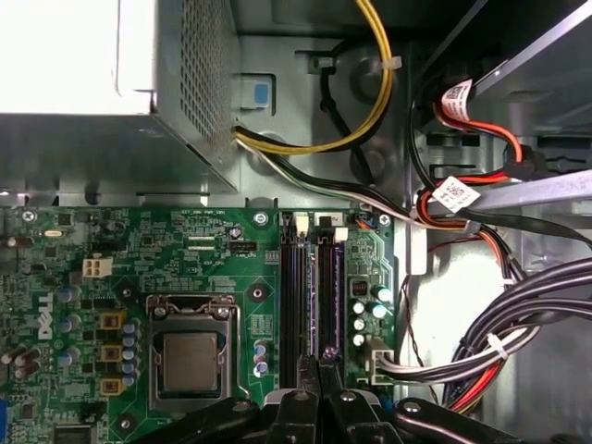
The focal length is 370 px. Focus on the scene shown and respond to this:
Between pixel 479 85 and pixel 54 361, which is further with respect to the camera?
pixel 54 361

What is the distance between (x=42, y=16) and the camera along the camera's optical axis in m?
0.072

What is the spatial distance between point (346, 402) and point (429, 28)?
208 mm

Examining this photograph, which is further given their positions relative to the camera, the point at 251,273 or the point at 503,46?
the point at 251,273

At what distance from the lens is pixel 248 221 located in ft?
0.702

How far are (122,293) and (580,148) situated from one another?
293 millimetres

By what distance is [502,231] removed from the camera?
0.194 m

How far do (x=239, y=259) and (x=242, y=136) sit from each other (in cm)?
7.0

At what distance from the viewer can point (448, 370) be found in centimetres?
16.8

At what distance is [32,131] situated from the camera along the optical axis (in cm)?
8.5

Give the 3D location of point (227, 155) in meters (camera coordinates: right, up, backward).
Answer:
(-0.032, 0.033, -0.171)

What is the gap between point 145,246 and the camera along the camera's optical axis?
0.693 feet

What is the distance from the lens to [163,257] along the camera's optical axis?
8.33 inches

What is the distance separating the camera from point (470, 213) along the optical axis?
0.501ft

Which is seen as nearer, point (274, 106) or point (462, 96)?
point (462, 96)

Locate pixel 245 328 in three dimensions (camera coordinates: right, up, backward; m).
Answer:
(-0.029, -0.059, -0.213)

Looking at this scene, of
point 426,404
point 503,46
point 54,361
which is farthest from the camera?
point 54,361

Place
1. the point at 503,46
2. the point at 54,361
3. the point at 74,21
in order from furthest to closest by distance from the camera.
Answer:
the point at 54,361 → the point at 503,46 → the point at 74,21

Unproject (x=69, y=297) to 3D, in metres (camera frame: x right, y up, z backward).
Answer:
(-0.125, -0.039, -0.202)

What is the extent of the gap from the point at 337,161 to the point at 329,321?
9.6 cm

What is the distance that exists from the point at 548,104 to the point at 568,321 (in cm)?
15.2

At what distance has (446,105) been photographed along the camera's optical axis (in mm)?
167

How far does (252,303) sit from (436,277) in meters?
0.117
